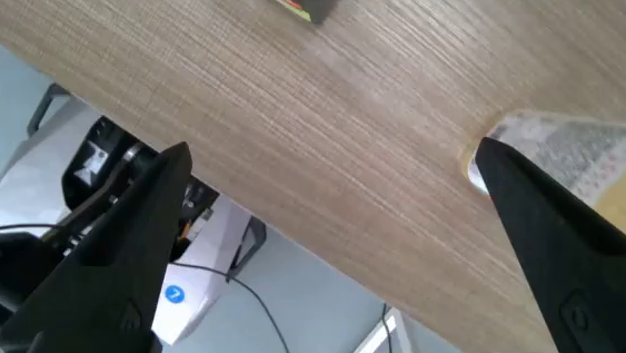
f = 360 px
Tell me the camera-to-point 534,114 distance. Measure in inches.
8.8
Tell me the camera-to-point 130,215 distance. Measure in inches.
3.4
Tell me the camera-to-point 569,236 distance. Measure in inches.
3.2
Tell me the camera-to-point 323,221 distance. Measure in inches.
10.7
